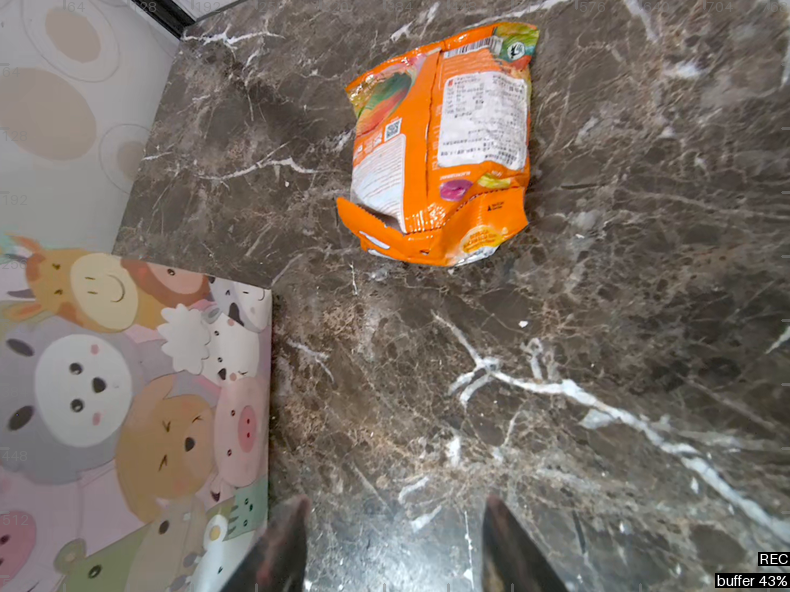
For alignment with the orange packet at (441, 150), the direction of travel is right.
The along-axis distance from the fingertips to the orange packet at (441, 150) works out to 151 mm.
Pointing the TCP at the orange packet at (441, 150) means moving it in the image up.
